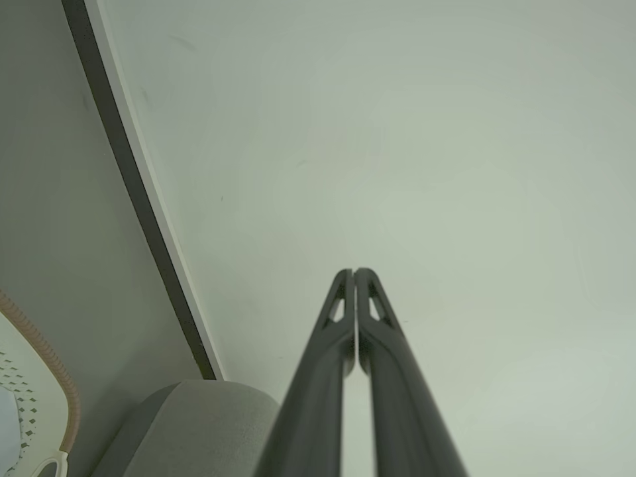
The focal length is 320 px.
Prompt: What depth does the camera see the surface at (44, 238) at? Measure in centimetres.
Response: 53.2 cm

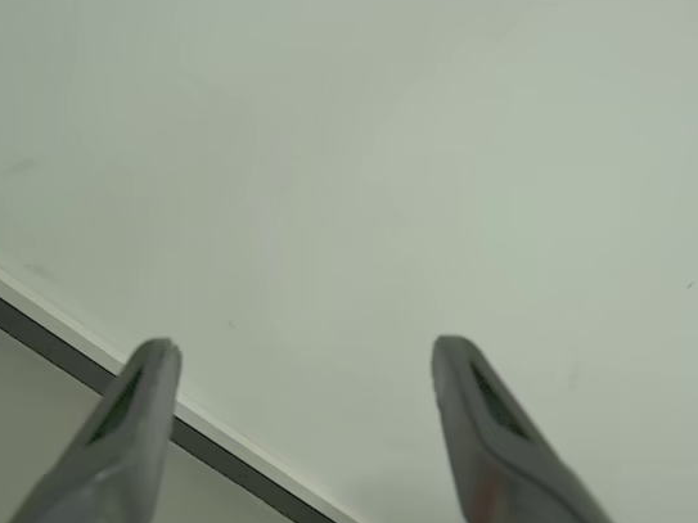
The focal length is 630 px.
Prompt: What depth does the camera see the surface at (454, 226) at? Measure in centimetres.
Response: 66.8 cm

